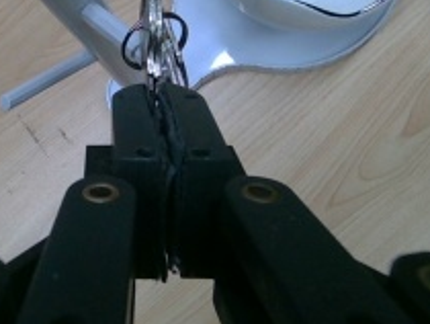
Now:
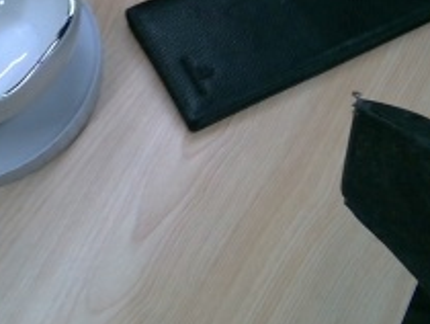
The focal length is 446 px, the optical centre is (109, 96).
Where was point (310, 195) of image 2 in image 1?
out of view
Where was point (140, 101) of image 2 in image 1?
[425, 22]
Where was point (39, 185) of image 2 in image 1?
[327, 78]
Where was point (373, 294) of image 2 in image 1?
out of view
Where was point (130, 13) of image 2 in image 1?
out of view
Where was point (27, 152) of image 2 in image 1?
[327, 52]
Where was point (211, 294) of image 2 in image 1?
out of view
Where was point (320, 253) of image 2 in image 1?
out of view
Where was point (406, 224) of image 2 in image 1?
on the gripper
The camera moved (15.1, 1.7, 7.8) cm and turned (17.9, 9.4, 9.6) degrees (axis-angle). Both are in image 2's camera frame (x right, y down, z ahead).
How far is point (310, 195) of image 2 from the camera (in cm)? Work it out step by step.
In image 1: out of view, so can't triangulate
Depth ≈ 24.6 cm
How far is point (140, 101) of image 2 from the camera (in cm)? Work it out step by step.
In image 1: (425, 22)
Lens distortion: small
With the camera's turn undone = (425, 22) rotated by (-17.9, -9.4, -9.6) degrees = (318, 122)
Parallax in x = 318 − 140 = 178 px
Pixels from centre = 318 − 109 = 209 px
Depth = (focal length × move right − pixels from centre × move ahead) ÷ parallax = (446 × 15.1 − 209 × 7.8) ÷ 178 = (6734.6 − 1630.2) ÷ 178 = 5104.4 ÷ 178 = 28.7 cm
